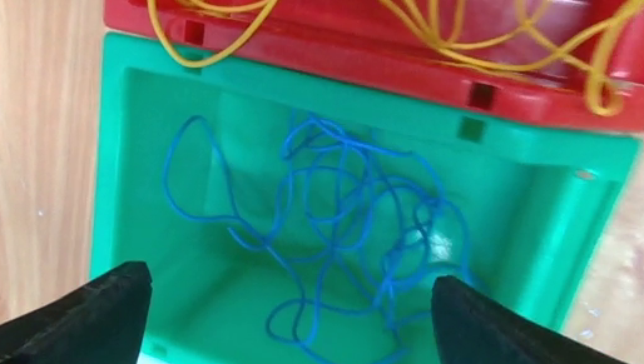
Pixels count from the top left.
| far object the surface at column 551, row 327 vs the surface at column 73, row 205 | surface at column 73, row 205 |
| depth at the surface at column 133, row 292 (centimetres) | 13.3 |
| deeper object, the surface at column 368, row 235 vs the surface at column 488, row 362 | surface at column 368, row 235 |
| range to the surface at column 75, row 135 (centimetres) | 28.7 |
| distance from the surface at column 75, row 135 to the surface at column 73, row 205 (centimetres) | 4.1 |
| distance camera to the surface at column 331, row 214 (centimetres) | 25.6 |
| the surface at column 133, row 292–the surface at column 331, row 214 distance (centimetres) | 13.4 |
